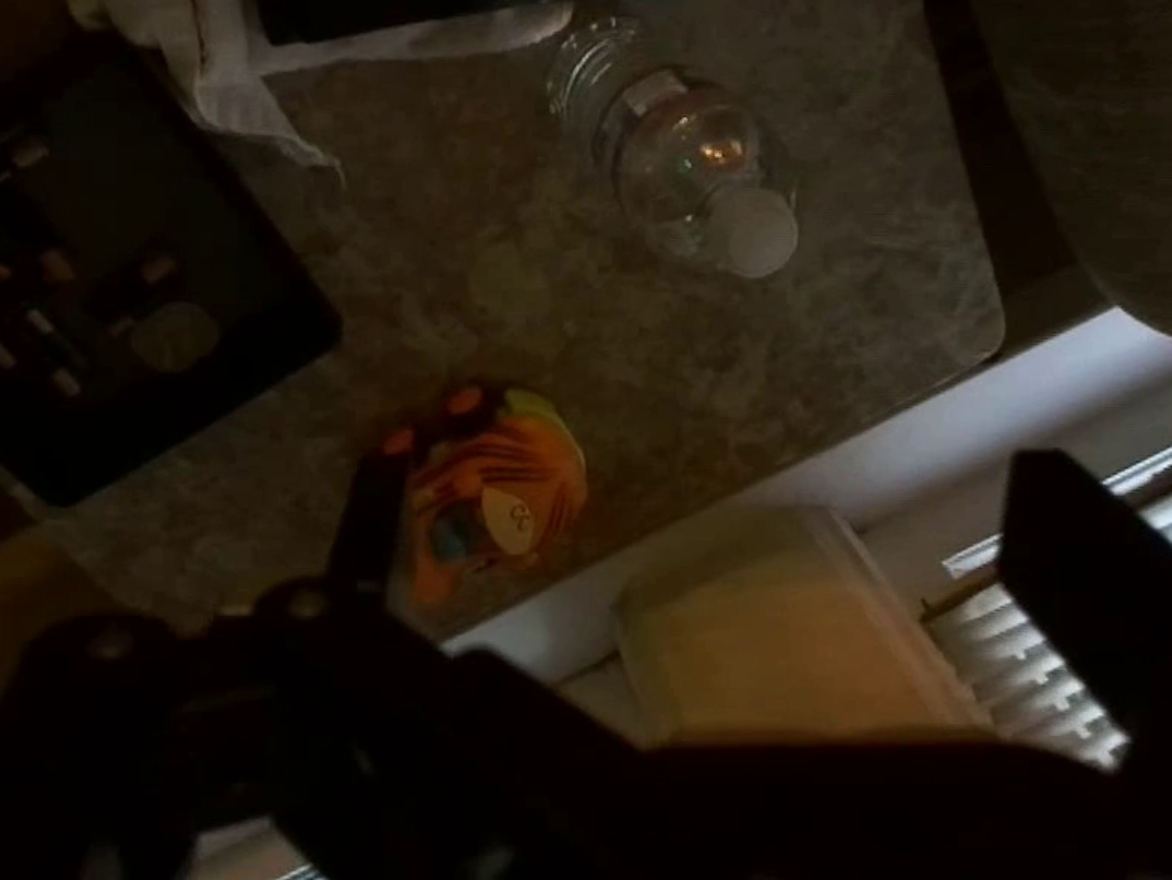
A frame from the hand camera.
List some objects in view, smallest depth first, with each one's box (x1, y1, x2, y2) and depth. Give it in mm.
1. clear bottle: [546, 17, 798, 278], 385 mm
2. orange plush toy: [405, 386, 587, 607], 567 mm

